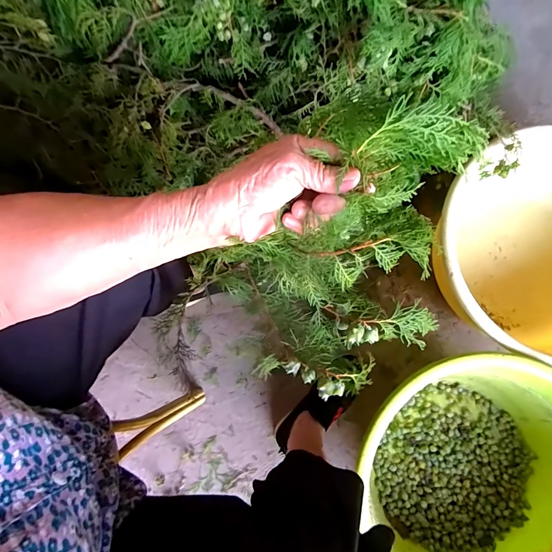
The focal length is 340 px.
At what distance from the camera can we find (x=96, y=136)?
2.024ft

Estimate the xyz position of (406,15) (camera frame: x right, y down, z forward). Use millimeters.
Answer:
(167, -329, 425)

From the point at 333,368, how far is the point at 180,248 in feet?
0.585

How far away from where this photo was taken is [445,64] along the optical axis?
0.444m

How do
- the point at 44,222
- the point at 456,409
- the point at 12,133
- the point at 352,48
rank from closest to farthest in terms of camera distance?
1. the point at 44,222
2. the point at 352,48
3. the point at 12,133
4. the point at 456,409

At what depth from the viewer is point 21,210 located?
26.5 cm

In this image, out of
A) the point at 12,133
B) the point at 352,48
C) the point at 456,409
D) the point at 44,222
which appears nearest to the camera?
the point at 44,222

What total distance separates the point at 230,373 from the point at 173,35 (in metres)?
0.613

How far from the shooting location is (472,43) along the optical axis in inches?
17.33

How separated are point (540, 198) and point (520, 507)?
64.6 cm

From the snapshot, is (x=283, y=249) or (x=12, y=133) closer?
(x=283, y=249)

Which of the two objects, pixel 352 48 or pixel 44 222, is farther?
pixel 352 48

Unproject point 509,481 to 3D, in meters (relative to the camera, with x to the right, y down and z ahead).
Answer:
(0.477, 0.420, 0.633)

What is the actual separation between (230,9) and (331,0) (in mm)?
164

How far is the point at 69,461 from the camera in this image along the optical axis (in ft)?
1.026

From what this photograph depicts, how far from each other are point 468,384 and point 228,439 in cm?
51.9

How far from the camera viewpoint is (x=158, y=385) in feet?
2.419

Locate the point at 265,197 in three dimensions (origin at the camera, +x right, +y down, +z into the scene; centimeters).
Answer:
(-0.6, -5.9, 26.2)

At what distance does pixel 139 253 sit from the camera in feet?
0.910

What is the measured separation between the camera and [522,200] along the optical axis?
71.9 cm

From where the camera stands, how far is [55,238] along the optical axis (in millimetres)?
258

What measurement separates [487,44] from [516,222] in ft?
1.320

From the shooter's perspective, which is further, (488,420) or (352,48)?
(488,420)
